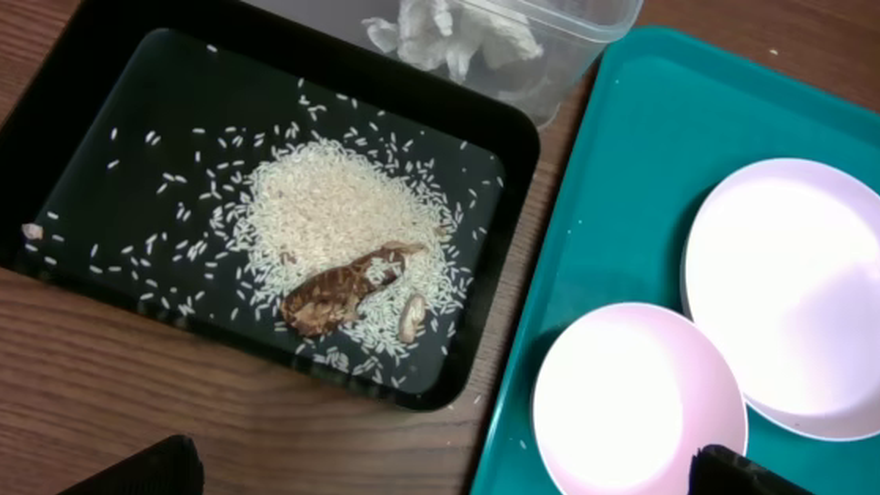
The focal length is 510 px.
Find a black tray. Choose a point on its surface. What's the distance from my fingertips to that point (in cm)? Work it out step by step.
Where the fingertips would meet: pixel (443, 466), depth ≈ 9.5 cm
Black tray: pixel (136, 78), depth ≈ 31.2 cm
Ahead = object depth − fingertip depth = 31.2 − 9.5 = 21.7 cm
Right of the fingertips ≈ -19.1 cm
Down from the fingertips ≈ -16.1 cm
Distance = √(ahead² + right² + down²) = √(21.7² + (-19.1)² + (-16.1)²) = 33.1 cm
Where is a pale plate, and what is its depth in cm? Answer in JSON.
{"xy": [812, 300], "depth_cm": 34.5}
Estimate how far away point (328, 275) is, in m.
0.28
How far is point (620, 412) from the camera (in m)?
0.30
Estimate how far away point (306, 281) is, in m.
0.29
